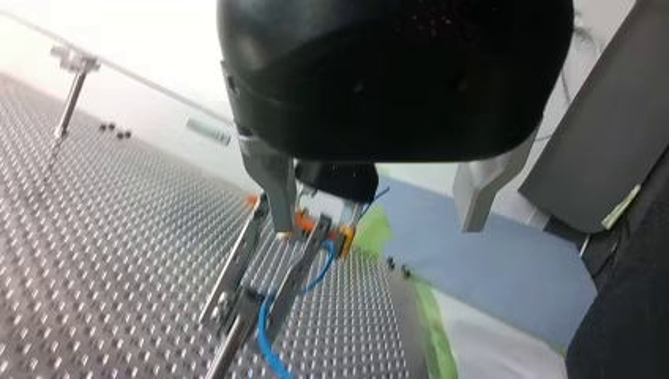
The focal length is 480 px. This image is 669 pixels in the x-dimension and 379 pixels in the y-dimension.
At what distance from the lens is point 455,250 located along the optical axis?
1.094 m

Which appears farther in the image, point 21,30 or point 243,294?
point 21,30

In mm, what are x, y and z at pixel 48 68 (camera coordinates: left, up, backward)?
(766, 356, -1262)

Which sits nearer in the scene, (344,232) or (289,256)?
(344,232)

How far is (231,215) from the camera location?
68.0 cm

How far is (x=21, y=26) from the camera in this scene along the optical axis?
1.236 meters

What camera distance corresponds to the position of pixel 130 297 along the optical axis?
0.387 m

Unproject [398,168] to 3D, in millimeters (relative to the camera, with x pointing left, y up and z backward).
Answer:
(-156, 97, -1280)

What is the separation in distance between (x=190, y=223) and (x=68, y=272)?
8.25 inches

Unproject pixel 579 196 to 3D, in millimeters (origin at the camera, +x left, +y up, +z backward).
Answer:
(-652, 21, -1309)

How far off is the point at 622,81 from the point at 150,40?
125.1cm

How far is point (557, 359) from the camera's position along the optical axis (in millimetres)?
815

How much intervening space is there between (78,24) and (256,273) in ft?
3.491

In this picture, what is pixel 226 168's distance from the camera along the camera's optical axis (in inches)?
36.15

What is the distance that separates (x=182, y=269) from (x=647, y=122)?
47.61 inches

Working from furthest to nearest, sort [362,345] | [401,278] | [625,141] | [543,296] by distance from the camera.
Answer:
[625,141] > [543,296] > [401,278] > [362,345]

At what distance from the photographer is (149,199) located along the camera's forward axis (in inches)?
23.24

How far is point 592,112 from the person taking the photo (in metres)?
1.333

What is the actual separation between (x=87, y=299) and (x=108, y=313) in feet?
0.064

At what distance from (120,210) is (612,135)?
4.032 feet

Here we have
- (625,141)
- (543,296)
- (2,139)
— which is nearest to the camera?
(2,139)

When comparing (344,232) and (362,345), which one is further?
(362,345)

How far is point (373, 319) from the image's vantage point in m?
0.570
